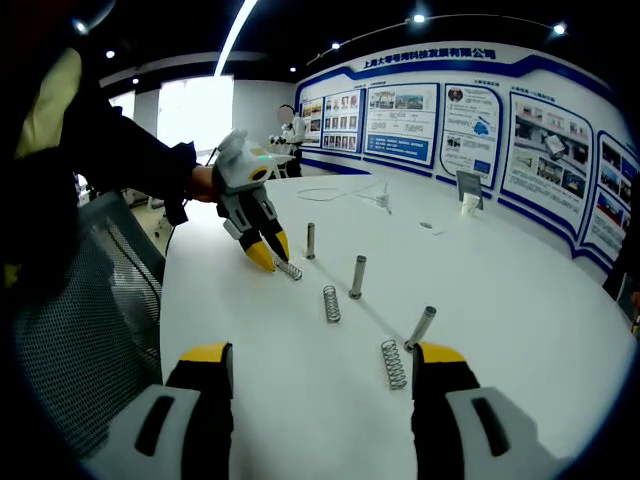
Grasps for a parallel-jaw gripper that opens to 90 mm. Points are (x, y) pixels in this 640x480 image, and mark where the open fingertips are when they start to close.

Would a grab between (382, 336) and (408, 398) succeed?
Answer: Yes

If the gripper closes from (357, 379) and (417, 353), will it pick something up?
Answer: No

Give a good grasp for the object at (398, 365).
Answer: [[379, 332], [409, 403]]

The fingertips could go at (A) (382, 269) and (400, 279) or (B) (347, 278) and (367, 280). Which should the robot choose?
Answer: B

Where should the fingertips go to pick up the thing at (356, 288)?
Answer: [[344, 274], [372, 283]]

